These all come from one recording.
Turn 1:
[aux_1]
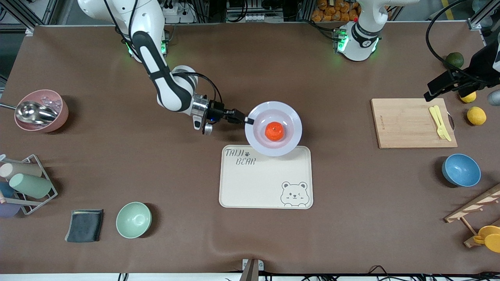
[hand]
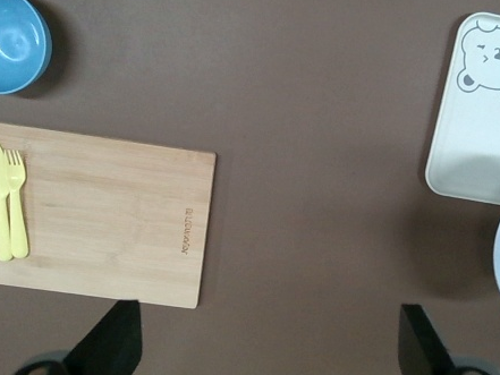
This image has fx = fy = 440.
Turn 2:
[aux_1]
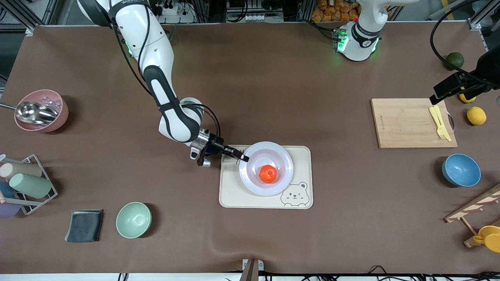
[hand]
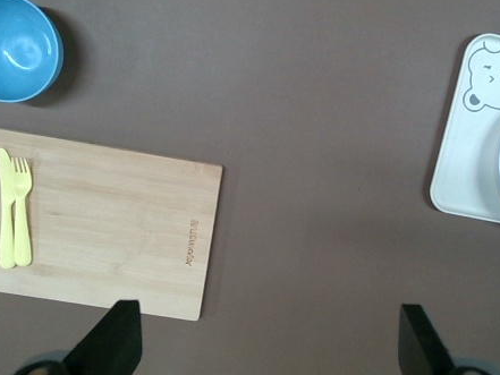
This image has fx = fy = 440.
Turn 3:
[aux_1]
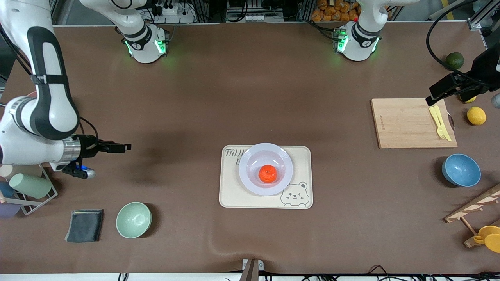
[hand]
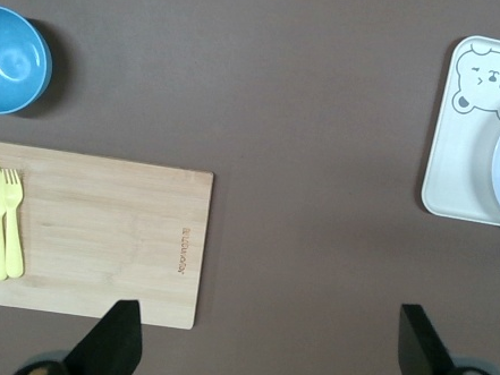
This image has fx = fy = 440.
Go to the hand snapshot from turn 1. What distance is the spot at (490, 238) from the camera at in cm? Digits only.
64.6
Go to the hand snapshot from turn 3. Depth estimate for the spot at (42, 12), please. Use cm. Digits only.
61.7
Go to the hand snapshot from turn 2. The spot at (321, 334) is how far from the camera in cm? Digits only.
69.2
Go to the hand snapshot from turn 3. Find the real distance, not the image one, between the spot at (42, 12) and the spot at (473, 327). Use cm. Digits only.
78.8
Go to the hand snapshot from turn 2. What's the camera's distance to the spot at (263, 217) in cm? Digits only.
65.7
